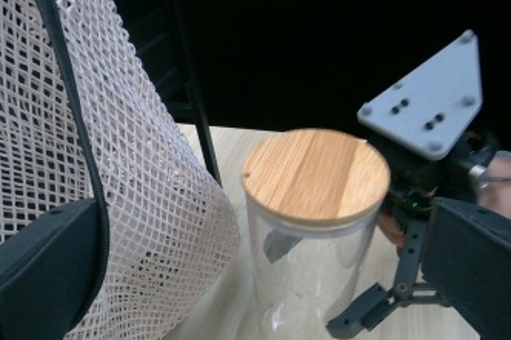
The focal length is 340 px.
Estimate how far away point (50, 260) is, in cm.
6.5
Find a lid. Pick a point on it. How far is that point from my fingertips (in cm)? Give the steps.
Where the fingertips would meet: at (264, 207), depth: about 11.4 cm
Lid: at (316, 173), depth: about 15.3 cm
Ahead = object depth - fingertip depth = 15.3 - 11.4 = 3.9 cm
Right of the fingertips: about 2.7 cm
Down from the fingertips: about -1.3 cm
Straight-line distance = sqrt(ahead^2 + right^2 + down^2) = sqrt(3.9^2 + 2.7^2 + (-1.3)^2) = 4.9 cm
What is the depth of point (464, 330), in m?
0.280
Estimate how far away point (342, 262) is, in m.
0.153
